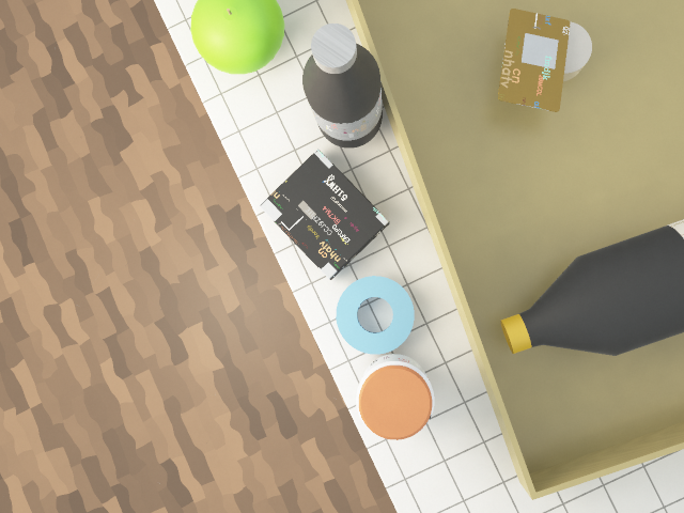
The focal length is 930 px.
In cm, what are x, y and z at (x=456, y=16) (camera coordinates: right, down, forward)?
(10.4, -21.8, 84.3)

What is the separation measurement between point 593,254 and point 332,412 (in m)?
0.86

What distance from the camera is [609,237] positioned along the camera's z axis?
2.708ft

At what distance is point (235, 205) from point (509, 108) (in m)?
0.82

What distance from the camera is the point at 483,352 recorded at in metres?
0.76

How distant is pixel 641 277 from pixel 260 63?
1.204 feet

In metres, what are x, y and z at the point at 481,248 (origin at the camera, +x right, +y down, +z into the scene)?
(0.125, -0.007, 0.831)

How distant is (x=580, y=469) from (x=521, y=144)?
0.29 meters

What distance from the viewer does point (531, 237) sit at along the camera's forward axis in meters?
0.83

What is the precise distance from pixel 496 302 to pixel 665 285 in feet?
0.50

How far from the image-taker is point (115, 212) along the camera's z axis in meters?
1.60

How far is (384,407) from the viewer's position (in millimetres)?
704

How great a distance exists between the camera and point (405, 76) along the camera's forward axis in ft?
2.77

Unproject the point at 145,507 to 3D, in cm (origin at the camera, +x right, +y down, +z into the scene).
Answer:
(-33.3, 42.5, 156.8)

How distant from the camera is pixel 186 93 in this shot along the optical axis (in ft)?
5.25

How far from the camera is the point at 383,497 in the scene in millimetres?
1547

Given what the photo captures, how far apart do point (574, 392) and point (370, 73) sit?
342 millimetres

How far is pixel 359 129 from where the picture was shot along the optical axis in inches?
30.26
